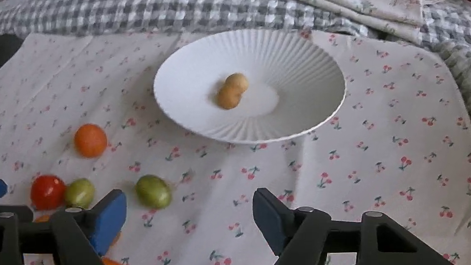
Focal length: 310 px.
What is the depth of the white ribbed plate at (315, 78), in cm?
34.2
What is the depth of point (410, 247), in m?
0.062
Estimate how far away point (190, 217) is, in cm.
26.1
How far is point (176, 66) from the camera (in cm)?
38.4
